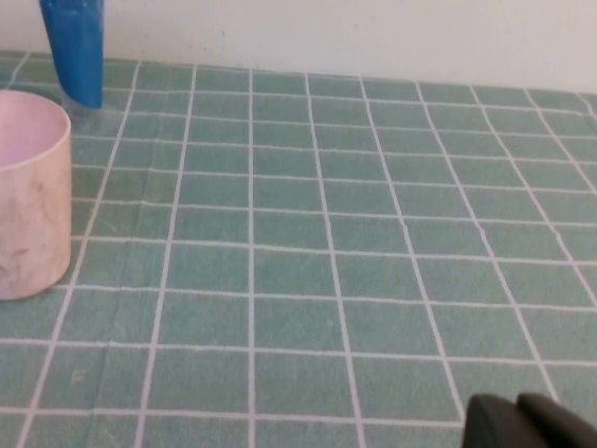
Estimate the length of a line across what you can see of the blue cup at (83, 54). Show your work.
True size ~ 3.3 cm
Edge pixels: (52, 54), (103, 54)
Size in the image = 103 - 52 = 51 px
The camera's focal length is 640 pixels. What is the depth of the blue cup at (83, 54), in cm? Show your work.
Depth = focal length * true size / size in the image = 640 * 3.3 / 51 = 41.4 cm
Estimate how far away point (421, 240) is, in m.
0.379
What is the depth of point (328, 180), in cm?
42.1
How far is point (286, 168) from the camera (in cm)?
42.6
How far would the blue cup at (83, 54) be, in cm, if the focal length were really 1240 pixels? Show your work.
Depth = focal length * true size / size in the image = 1240 * 3.3 / 51 = 80.2 cm
